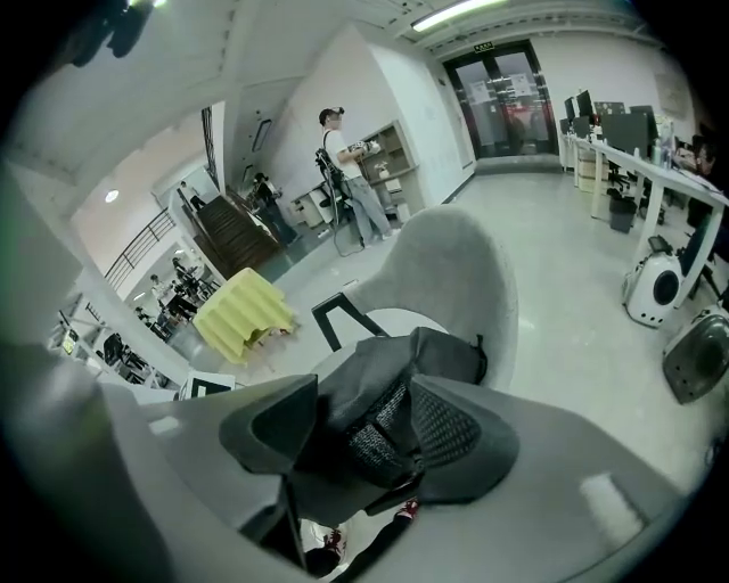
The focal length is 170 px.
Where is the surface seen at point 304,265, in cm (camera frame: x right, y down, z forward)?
(-80.7, -35.1, 224.1)

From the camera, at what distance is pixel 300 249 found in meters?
2.690

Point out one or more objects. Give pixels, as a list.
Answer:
- person [346,170]

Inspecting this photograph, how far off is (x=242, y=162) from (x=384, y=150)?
13.425ft

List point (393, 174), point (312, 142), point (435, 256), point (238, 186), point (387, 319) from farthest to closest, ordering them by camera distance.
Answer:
point (238, 186) → point (312, 142) → point (393, 174) → point (387, 319) → point (435, 256)

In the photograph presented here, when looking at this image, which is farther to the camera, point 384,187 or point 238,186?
point 238,186

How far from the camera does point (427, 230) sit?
29.6cm

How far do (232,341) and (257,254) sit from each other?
11.404 ft

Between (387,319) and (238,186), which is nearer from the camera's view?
(387,319)

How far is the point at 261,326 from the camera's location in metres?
1.067

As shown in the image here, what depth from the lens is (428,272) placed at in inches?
13.60

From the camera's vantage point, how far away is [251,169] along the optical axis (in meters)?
3.871

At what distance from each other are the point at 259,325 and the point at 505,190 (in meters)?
3.465

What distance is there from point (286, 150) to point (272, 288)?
3592 mm

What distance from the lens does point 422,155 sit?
1.725 metres

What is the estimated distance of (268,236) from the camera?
400.9 cm

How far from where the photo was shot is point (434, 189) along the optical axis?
203.3cm

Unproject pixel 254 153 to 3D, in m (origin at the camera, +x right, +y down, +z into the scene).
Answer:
(-2.812, -3.557, 3.243)
